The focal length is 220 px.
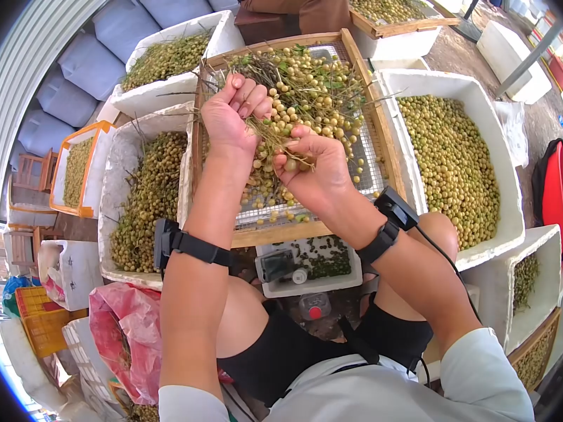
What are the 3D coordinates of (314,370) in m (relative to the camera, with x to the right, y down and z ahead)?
(0.063, 0.321, 0.342)

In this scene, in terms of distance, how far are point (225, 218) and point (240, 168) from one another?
0.219 ft

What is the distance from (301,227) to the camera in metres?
0.430

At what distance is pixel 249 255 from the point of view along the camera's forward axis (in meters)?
0.750

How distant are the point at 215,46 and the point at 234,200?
0.692 m

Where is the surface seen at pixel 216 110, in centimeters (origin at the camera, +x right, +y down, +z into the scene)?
(-8.3, -12.7, 24.6)

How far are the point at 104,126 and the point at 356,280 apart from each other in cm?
111.5

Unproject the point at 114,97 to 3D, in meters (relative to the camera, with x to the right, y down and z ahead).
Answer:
(-0.769, -0.511, 0.655)

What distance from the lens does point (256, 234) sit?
436 millimetres

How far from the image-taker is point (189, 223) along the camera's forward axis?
0.241 metres

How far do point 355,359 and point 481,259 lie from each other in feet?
1.344

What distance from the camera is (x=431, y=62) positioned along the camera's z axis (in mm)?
729

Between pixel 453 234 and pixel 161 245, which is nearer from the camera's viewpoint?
pixel 161 245

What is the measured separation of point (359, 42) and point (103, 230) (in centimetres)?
117.1

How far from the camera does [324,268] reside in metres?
0.706

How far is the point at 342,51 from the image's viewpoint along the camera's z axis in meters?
0.480

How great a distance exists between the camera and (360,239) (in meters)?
0.260

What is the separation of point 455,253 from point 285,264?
56.1 cm

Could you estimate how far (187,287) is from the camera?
21.0 centimetres
